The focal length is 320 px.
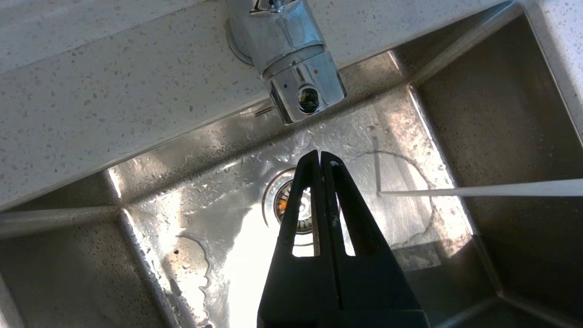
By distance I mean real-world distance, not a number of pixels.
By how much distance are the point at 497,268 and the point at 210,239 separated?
39.5 cm

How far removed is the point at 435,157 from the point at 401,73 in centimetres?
12.2

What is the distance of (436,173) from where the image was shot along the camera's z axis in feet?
1.406

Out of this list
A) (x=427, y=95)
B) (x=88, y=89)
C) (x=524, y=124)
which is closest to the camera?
(x=88, y=89)

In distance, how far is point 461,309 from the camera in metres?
0.438

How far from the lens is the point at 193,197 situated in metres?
0.388

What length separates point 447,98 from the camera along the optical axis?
0.376 meters

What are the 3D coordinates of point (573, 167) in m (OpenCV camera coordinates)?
(0.235, 0.003, 0.259)

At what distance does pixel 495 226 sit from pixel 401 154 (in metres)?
0.155

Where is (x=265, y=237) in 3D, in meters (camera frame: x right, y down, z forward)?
(-0.032, 0.092, 0.393)

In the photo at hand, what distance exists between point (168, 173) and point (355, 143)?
9.27 inches

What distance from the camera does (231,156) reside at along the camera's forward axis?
1.299 feet

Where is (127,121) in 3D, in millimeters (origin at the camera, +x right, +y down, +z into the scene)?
(-94, -25, 184)

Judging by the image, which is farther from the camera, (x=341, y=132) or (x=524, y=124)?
(x=341, y=132)

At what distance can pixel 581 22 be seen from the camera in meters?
0.243

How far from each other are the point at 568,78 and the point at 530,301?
0.997 feet

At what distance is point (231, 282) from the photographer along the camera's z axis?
385 millimetres

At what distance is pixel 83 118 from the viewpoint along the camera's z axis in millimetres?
181

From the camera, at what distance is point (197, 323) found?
1.237 ft

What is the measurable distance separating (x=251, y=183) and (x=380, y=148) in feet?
0.575

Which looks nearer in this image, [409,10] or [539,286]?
[409,10]

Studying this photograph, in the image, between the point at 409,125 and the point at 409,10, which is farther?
the point at 409,125

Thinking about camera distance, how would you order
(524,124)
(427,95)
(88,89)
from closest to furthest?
(88,89) < (524,124) < (427,95)
